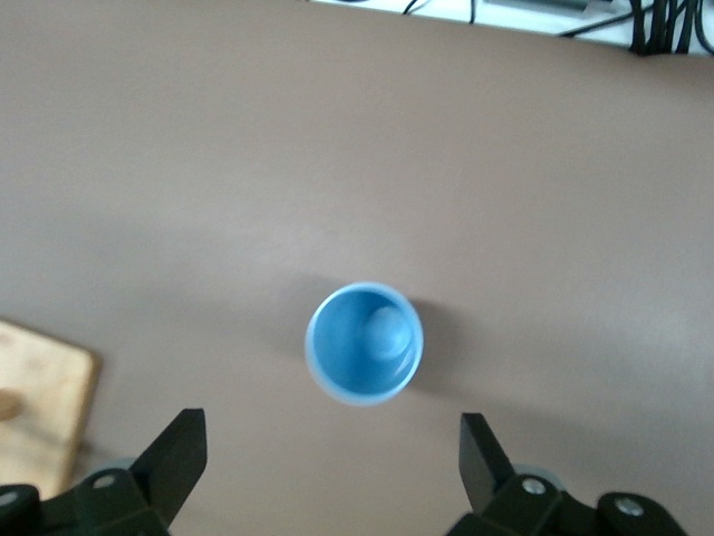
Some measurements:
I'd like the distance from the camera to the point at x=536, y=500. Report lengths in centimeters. About 9.9 cm
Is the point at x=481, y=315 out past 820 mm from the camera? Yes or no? No
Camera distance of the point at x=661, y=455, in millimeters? About 344 mm
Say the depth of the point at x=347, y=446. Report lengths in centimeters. About 39.2 cm
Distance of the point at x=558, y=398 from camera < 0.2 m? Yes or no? No
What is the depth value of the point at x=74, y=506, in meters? About 0.098 m
